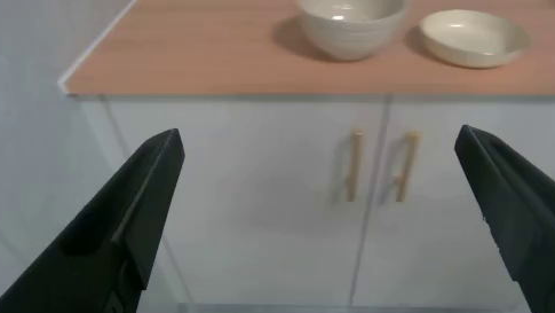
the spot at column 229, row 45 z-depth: 510 mm
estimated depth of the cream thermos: Can't see any cream thermos
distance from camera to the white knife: Can't see any white knife
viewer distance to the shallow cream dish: 509 mm
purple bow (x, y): Not in frame
